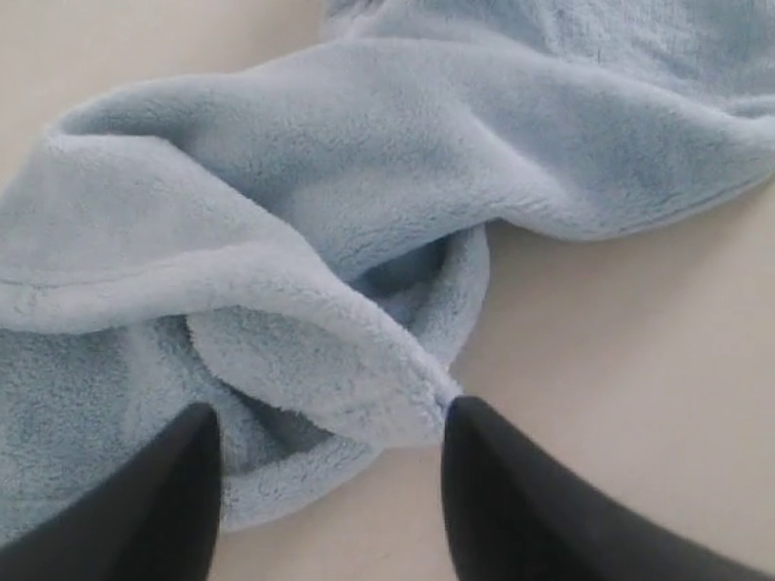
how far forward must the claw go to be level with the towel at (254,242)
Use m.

approximately 0.099 m

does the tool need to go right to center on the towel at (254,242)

no

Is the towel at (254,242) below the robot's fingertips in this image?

no

